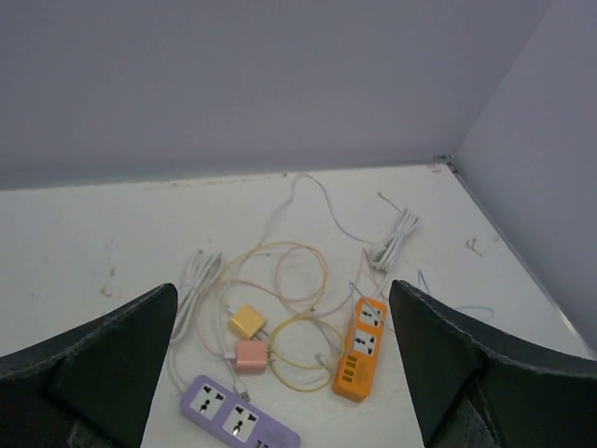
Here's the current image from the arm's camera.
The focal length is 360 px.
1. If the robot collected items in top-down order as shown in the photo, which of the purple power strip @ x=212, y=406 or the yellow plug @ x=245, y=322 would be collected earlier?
The yellow plug.
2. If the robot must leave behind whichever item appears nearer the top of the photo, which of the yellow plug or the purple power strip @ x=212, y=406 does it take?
The purple power strip.
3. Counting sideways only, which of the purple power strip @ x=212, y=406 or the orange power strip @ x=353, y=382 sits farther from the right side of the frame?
The purple power strip.
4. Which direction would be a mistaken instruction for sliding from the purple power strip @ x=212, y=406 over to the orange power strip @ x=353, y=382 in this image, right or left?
Left.
